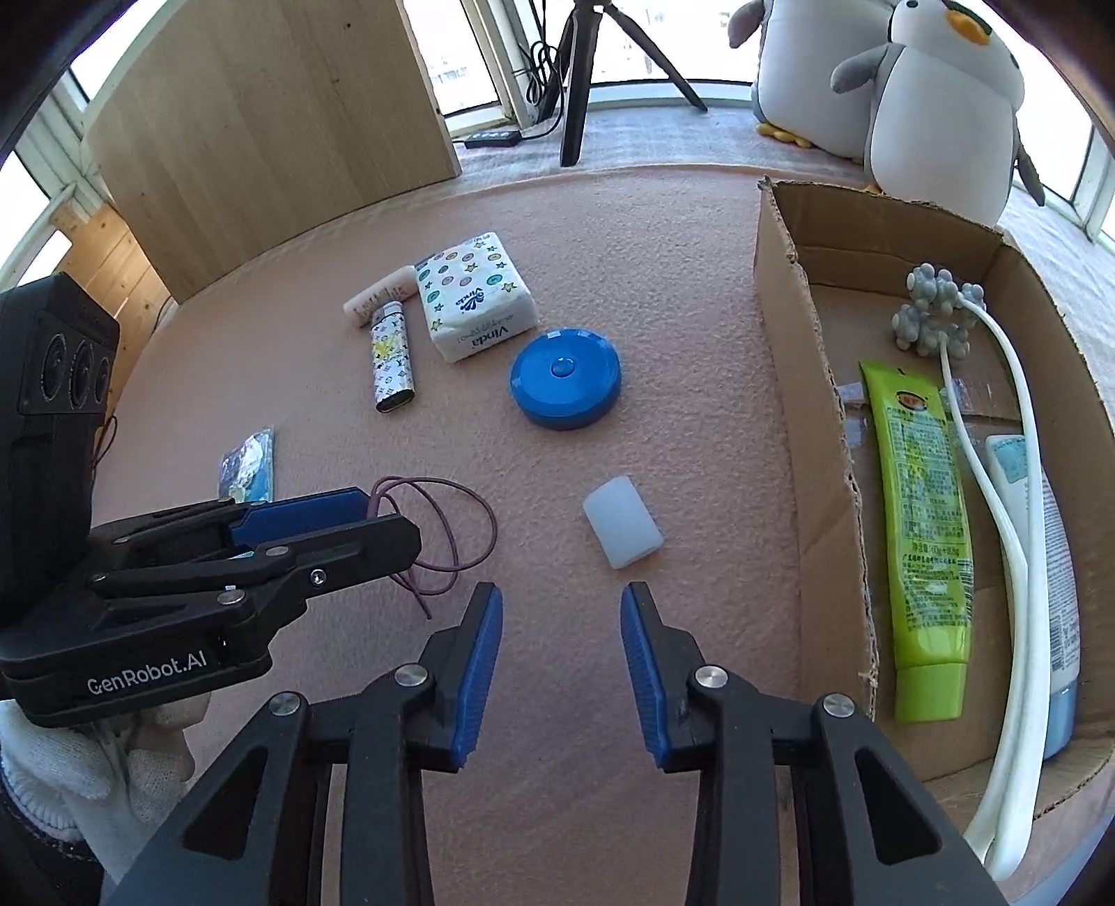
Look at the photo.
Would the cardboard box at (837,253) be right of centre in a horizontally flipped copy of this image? no
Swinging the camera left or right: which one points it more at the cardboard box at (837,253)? right
